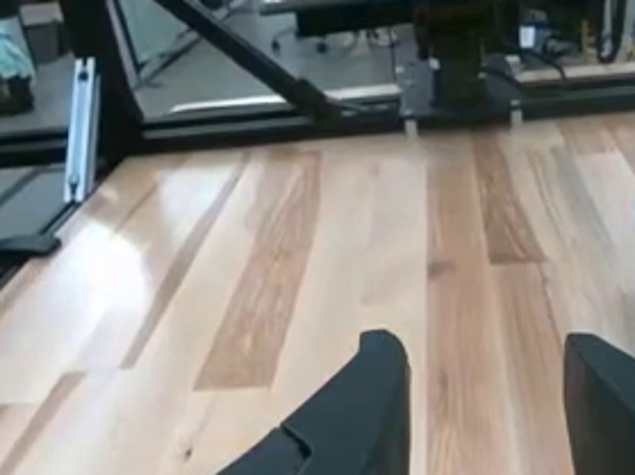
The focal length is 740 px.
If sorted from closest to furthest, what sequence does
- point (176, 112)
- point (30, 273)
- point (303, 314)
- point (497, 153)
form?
point (303, 314)
point (30, 273)
point (497, 153)
point (176, 112)

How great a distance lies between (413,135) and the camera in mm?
751

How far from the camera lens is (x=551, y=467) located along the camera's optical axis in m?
0.330

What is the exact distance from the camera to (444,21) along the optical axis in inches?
28.03

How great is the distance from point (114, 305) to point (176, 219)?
0.136m

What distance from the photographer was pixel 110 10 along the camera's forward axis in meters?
0.752

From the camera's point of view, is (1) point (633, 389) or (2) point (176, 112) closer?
(1) point (633, 389)

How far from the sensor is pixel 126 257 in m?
0.600

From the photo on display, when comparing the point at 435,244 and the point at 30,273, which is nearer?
the point at 435,244

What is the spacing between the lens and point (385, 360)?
3.72 inches

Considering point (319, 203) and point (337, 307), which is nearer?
point (337, 307)

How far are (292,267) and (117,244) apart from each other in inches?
6.49

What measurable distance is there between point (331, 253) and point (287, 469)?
48.7 centimetres

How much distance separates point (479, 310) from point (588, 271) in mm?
84

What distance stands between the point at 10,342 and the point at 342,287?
0.221 m

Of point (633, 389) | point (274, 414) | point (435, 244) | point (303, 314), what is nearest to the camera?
point (633, 389)

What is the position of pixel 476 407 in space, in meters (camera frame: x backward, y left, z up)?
(-0.375, -0.083, -0.089)

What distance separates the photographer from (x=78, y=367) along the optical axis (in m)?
0.473

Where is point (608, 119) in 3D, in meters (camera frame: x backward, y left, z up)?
(-0.714, -0.296, 0.120)

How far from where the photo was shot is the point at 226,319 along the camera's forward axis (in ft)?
1.627

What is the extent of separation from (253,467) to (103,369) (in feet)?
1.377

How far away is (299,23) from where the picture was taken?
123.4 centimetres

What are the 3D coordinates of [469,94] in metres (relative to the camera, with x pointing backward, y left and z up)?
(-0.736, -0.156, 0.146)
